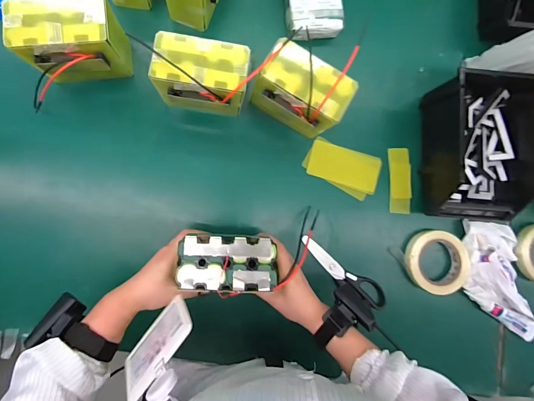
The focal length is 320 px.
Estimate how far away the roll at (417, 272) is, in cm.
60.8
